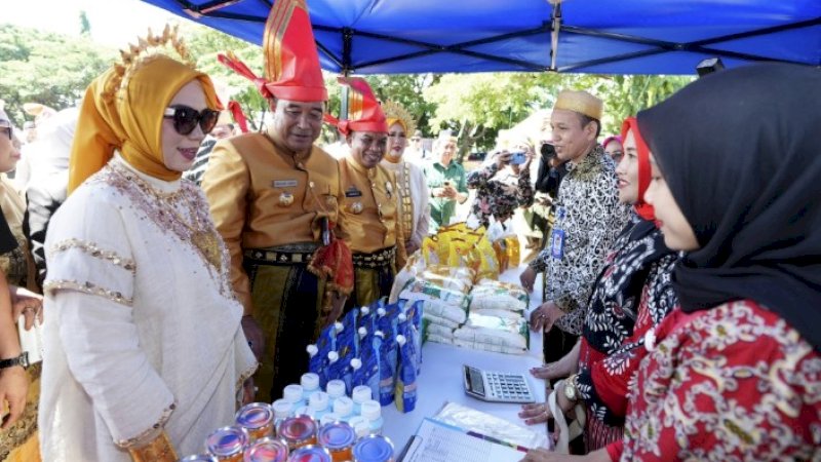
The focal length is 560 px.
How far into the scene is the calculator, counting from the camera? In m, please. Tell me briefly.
Around 1.63 m.
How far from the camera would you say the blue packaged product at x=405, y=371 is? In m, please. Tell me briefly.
Looks like 1.47 m.
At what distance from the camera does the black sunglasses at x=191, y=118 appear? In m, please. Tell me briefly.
About 1.36 m from the camera.
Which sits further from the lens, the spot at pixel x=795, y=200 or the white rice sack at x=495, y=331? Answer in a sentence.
That's the white rice sack at x=495, y=331.
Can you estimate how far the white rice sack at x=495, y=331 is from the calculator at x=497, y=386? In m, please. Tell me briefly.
0.30 m
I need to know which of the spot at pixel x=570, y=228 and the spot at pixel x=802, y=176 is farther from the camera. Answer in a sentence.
The farther one is the spot at pixel x=570, y=228.
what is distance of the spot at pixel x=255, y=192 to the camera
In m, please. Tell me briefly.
2.02 m or so.
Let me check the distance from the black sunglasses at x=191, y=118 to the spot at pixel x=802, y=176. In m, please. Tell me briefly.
Roughly 1.24 m.
